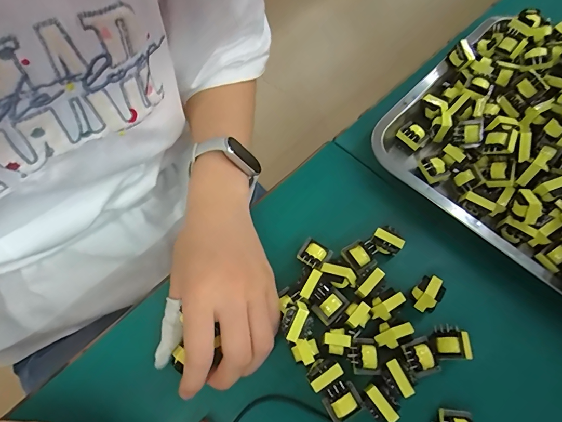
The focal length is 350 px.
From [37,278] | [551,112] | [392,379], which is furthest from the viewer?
[37,278]

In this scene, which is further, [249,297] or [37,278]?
[37,278]

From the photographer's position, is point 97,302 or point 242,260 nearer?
point 242,260

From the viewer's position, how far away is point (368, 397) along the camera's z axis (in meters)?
0.253

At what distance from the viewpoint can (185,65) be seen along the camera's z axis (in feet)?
1.063

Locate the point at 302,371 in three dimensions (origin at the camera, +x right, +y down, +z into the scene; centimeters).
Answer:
(1.6, 12.2, 27.3)

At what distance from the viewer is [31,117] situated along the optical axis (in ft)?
0.769

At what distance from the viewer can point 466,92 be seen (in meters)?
0.337

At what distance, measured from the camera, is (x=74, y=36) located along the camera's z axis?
216 mm

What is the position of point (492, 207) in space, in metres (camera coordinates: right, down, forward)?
(0.178, -0.004, 0.303)

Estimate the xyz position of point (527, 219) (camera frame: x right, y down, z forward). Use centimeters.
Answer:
(19.4, 0.7, 28.3)

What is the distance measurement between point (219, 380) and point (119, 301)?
8.79 inches

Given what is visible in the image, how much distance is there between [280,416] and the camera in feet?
0.875

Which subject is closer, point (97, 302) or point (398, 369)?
point (398, 369)

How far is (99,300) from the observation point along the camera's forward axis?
406 mm

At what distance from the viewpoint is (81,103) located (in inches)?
9.68

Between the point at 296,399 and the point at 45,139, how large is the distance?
264 millimetres

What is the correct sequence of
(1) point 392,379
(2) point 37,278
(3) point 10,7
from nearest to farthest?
(3) point 10,7 → (1) point 392,379 → (2) point 37,278

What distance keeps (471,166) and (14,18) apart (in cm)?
34.8

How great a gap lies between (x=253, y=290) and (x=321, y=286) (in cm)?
5.7

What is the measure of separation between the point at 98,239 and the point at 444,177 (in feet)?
1.163

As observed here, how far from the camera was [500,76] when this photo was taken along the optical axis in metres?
0.346

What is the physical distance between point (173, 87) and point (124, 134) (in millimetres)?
66
